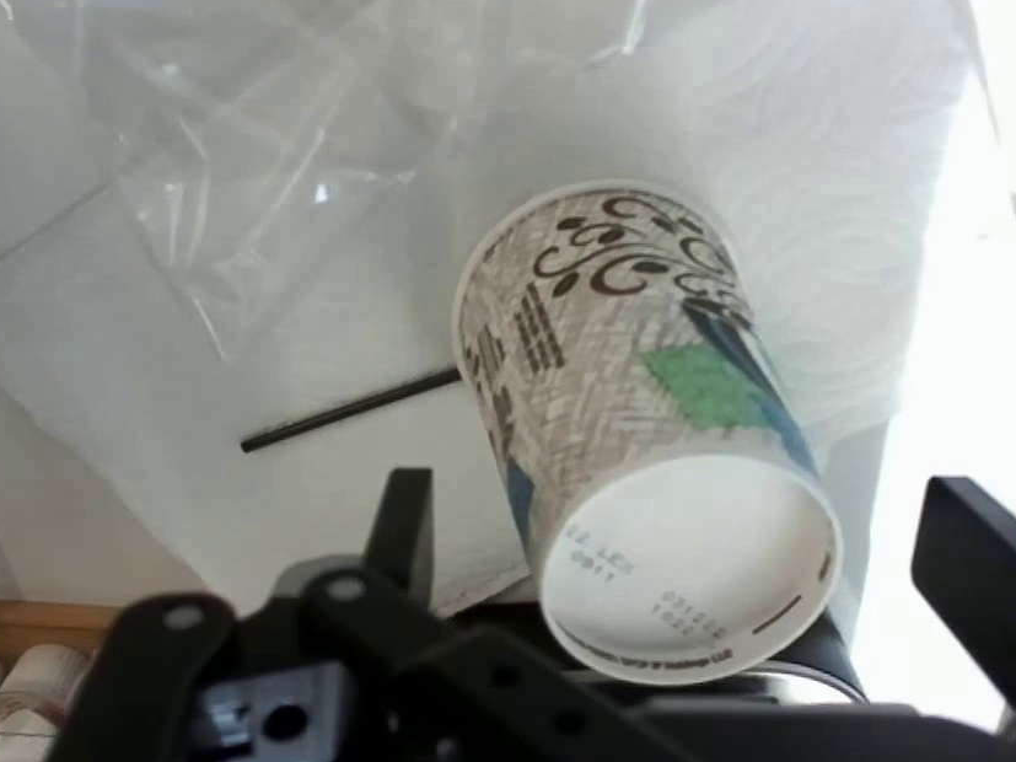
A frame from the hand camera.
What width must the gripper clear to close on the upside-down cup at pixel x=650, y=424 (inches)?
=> 2.5 in
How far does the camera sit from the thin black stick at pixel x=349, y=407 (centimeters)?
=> 28.8 cm
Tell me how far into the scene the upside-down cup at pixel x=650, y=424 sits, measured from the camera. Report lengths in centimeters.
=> 17.8 cm
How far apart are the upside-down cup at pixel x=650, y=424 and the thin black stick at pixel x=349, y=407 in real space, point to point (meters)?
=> 0.135 m
